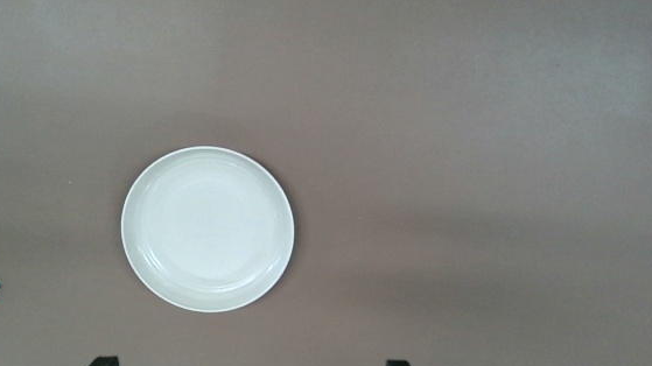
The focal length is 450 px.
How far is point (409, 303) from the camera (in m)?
0.566
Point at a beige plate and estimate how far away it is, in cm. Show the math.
Position in the image: (208, 230)
Edges: (121, 229), (294, 229)
Size in the image = 294 − 121 = 173 px
Physical size ≈ 20.0 cm
Depth = focal length × physical size ÷ size in the image = 450 × 20.0 ÷ 173 = 52.0 cm
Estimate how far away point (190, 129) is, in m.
0.520
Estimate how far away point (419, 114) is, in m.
0.515
